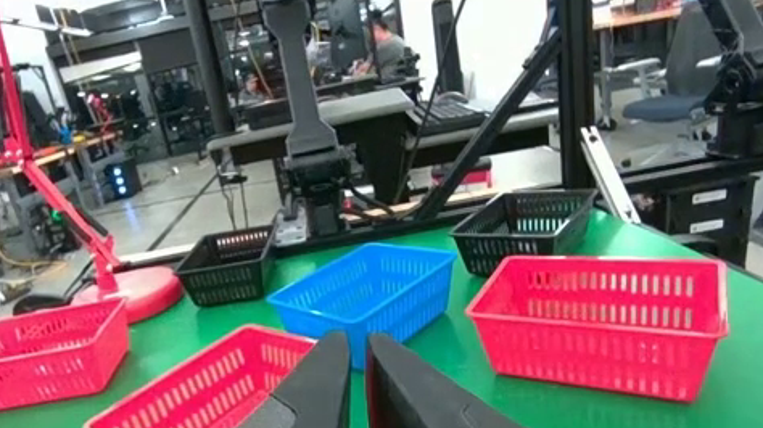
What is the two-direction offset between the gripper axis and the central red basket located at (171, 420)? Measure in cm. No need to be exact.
Shift 11 cm to the left and 17 cm down.

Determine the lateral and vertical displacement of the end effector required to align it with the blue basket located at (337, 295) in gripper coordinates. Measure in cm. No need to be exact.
To center the blue basket located at (337, 295) on the tool axis, the gripper moves 2 cm to the right and 15 cm down.

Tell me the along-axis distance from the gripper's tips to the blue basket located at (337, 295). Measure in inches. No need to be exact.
15 in forward.

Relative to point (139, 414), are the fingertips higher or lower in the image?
In the image, the fingertips appear higher than point (139, 414).

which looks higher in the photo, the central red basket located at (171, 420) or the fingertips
The fingertips are higher in the photo.

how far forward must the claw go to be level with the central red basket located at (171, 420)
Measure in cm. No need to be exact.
22 cm in the pointing direction.

